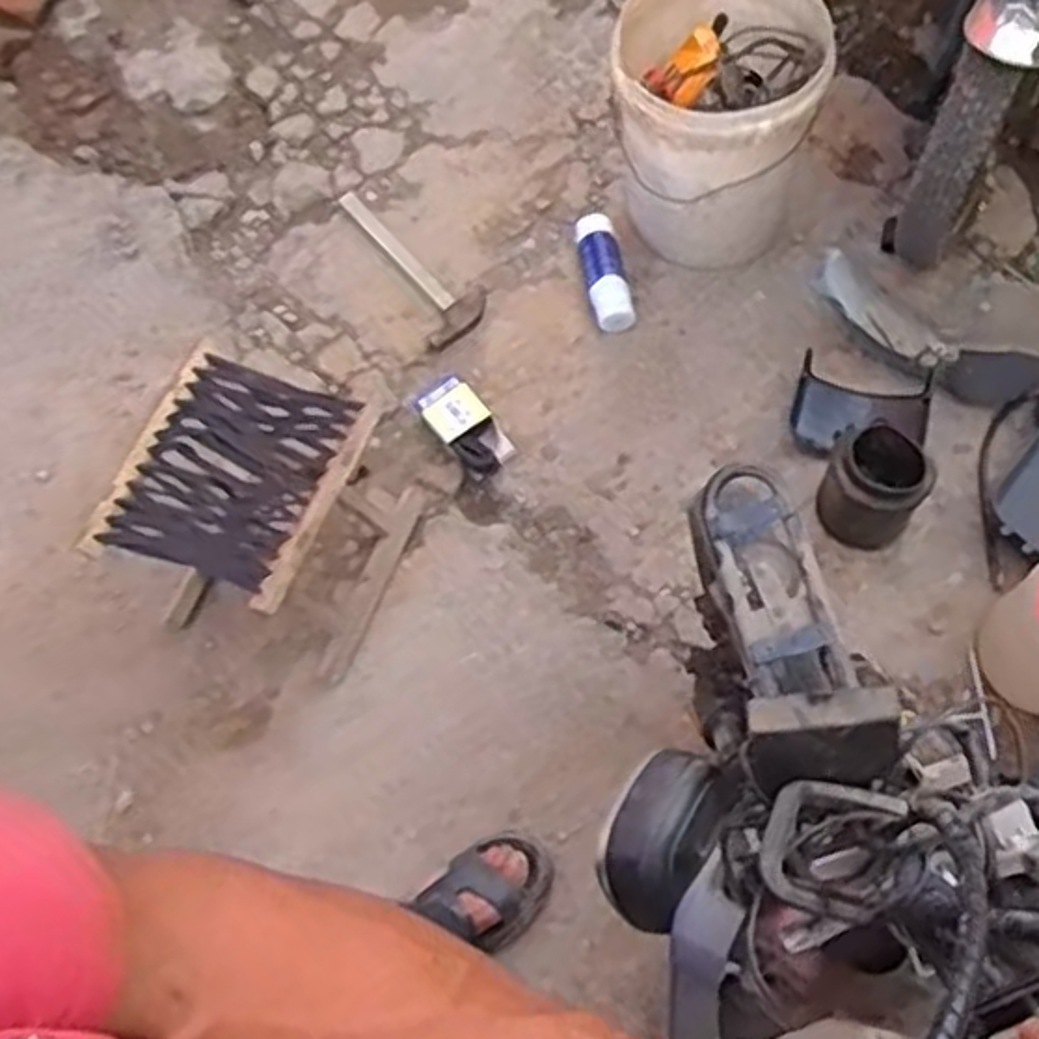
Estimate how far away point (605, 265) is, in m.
1.724
